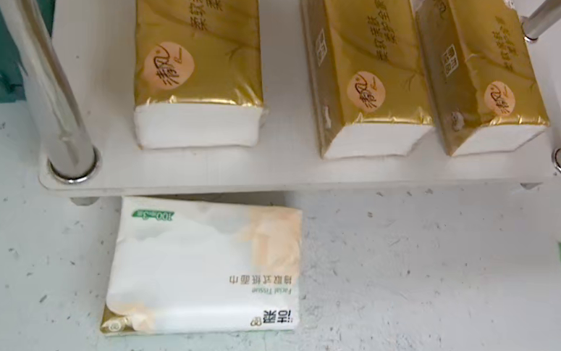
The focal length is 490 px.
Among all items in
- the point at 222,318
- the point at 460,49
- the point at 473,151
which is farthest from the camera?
the point at 473,151

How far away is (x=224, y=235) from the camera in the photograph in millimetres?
397

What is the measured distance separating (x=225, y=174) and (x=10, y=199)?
0.159 meters

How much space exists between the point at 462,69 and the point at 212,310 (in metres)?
0.278

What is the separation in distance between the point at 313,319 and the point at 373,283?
6.4 centimetres

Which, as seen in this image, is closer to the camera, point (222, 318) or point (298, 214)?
point (222, 318)

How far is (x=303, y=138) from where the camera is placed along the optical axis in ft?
1.395

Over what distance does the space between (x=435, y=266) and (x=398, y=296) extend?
0.052 metres

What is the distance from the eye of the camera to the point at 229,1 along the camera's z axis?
35.9 centimetres

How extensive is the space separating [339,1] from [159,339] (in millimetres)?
286

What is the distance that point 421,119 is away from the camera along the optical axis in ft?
1.214

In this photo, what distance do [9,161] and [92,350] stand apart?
0.151m

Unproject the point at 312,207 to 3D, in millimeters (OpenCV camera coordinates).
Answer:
(35, 28, 479)

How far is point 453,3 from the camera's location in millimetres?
425

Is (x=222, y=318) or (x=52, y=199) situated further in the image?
(x=52, y=199)

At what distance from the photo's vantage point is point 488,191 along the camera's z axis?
525 mm

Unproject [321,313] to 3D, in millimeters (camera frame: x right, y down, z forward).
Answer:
(41, 115, 451)

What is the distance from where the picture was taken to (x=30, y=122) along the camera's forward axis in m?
0.454

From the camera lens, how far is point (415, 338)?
1.511 ft

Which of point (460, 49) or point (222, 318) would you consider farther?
point (460, 49)

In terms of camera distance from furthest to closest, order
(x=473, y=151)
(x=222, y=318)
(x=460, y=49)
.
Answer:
(x=473, y=151) > (x=460, y=49) > (x=222, y=318)

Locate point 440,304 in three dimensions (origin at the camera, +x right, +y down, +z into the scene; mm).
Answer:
(162, 121, 475)

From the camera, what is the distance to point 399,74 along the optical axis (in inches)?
14.71
